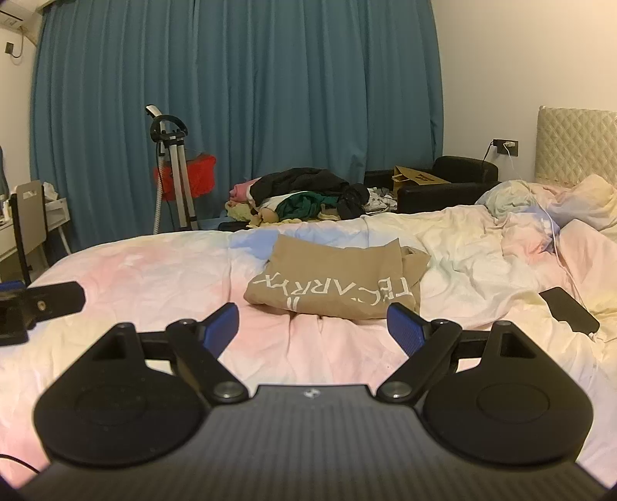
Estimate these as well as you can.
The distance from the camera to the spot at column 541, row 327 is 33.0 cm.
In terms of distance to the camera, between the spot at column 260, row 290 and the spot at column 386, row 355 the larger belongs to the spot at column 260, row 290.
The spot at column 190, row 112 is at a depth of 156.2 cm.
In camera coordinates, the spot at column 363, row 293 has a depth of 43.2 cm.
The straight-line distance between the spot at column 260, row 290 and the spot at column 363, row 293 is 16.4 cm.
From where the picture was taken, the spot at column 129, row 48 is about 130.3 cm away.
